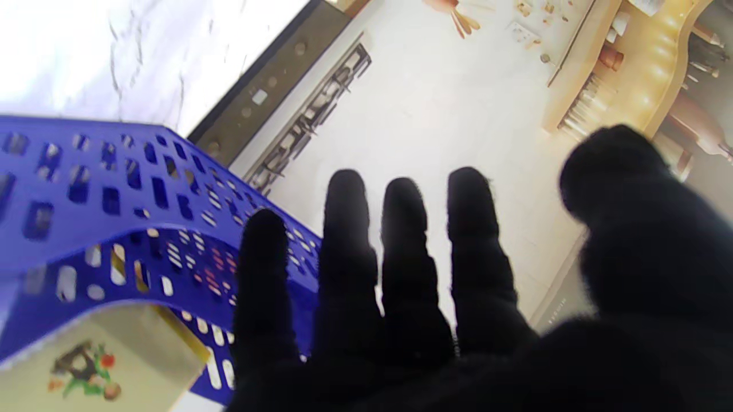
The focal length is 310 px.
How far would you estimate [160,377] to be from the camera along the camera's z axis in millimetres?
259

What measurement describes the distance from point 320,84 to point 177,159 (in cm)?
36.8

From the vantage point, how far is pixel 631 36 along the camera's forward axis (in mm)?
611

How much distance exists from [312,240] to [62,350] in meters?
0.23

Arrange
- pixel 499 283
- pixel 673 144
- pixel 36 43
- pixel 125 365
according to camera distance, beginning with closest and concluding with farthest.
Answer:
pixel 499 283 → pixel 36 43 → pixel 125 365 → pixel 673 144

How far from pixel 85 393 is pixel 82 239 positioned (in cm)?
13.2

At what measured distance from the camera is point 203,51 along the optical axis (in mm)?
341

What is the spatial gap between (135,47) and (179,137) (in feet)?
0.32

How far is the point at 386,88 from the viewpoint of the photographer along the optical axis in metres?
0.59

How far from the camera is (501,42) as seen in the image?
0.59 metres

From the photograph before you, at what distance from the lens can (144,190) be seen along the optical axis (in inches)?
8.93

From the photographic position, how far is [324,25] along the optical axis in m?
0.59

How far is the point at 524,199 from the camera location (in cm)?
57.1

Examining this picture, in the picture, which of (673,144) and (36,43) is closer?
(36,43)

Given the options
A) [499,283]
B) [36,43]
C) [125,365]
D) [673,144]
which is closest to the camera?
[499,283]

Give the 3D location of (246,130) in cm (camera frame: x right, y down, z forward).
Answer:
(-21.8, -14.6, 59.1)

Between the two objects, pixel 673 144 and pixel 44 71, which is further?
pixel 673 144

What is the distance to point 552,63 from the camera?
0.59 m

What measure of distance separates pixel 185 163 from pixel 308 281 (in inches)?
6.44

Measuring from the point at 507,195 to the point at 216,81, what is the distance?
505 mm

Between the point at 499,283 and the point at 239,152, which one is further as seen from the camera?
the point at 239,152

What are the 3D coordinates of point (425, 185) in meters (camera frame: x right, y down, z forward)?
(0.121, -0.041, 0.585)

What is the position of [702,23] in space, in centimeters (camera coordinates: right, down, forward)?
(69.8, -37.5, 61.7)
